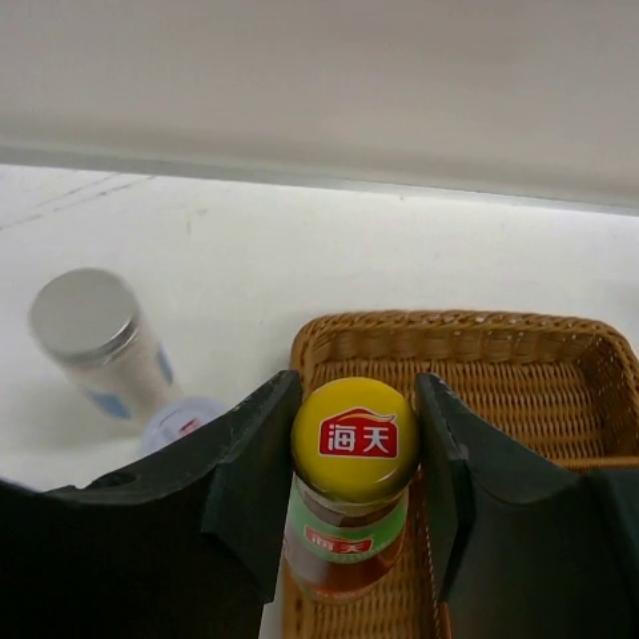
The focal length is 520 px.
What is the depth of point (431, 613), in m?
0.368
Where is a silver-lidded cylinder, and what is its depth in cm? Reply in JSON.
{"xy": [88, 322], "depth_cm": 29.8}
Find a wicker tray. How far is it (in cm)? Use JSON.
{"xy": [557, 380], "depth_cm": 48.0}
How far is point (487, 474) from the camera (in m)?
0.075
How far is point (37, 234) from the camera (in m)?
0.493
